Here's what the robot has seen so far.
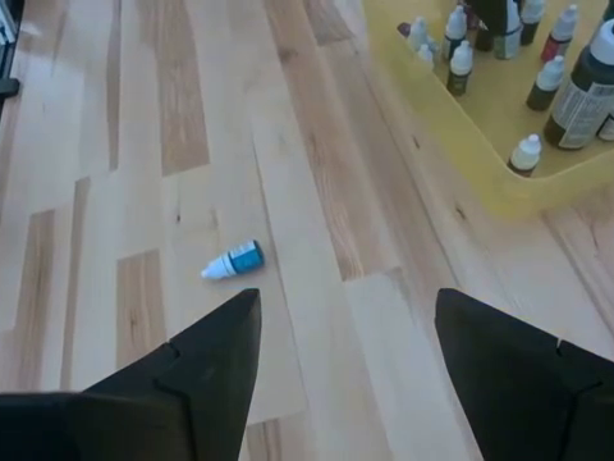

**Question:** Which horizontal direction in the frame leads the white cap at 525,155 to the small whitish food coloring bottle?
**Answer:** Left

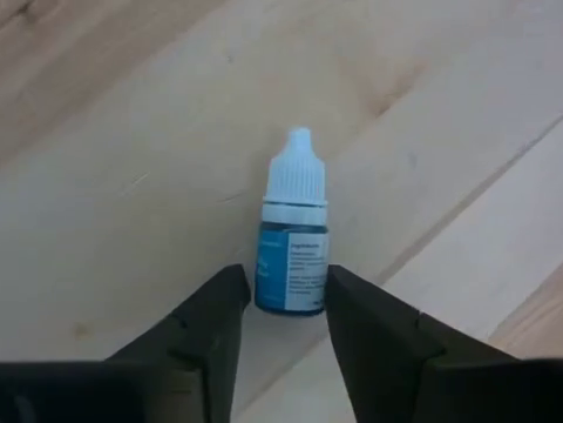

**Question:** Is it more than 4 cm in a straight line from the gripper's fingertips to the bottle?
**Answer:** Nope

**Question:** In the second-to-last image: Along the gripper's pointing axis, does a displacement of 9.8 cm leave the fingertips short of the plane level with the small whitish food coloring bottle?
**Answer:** Yep

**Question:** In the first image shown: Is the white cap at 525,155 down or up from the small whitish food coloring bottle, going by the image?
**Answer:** Up

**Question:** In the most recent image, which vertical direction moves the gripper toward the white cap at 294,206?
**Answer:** Up

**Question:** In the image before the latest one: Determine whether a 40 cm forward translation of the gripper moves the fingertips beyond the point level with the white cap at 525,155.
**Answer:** Yep

